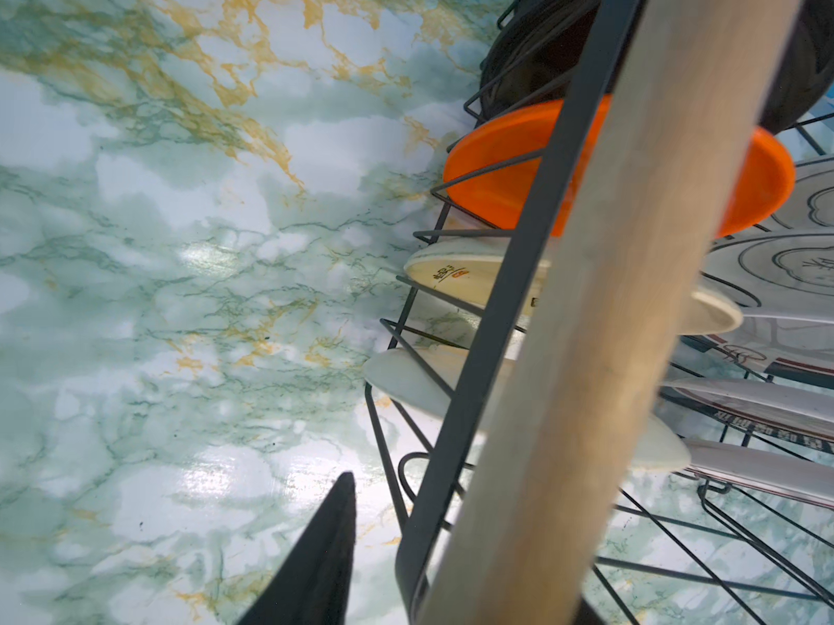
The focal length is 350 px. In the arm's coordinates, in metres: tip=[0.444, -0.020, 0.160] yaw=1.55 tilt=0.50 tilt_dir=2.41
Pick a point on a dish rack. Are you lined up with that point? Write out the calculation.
Dish rack: at (420, 524)
Spot straight below the gripper: (341, 351)
Offset right in the image ≈ -0.002 m
Offset up in the image ≈ -0.003 m
Image right, in the arm's axes = (cos(yaw), sin(yaw)) = (cos(1.55), sin(1.55)) = (0.021, 1.000)
Image up, in the arm's axes = (-sin(yaw), cos(yaw)) = (-1.000, 0.021)
Move = offset right * image right + offset up * image up = -0.002 * (0.021, 1.000) + (-0.003) * (-1.000, 0.021) = (0.003, -0.002) m
New position = tip + move = (0.444, -0.020) + (0.003, -0.002) = (0.447, -0.022) m
Distance to move = sqrt(0.003^2 + (-0.002)^2) = 0.004 m
Lined up (within 0.02 m)? 0.004 < 0.02, so yes
